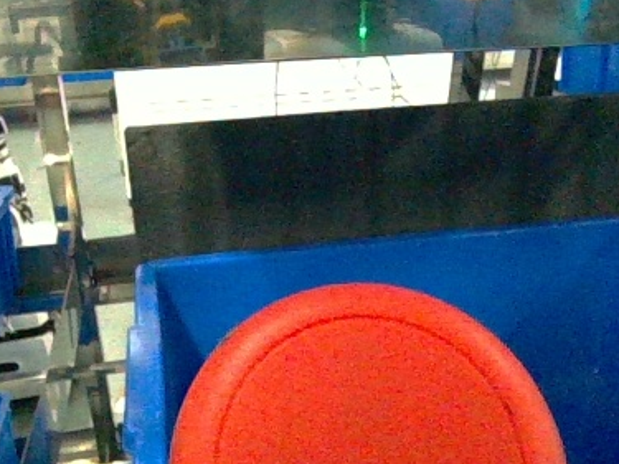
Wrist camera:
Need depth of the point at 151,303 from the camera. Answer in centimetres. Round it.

48 cm

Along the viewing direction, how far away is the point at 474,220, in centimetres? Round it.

61 cm

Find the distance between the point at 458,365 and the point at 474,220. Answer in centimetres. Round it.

56 cm

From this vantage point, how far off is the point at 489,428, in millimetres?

66 mm

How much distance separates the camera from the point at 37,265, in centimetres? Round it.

104 cm

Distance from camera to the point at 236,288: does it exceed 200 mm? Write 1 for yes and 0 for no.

1

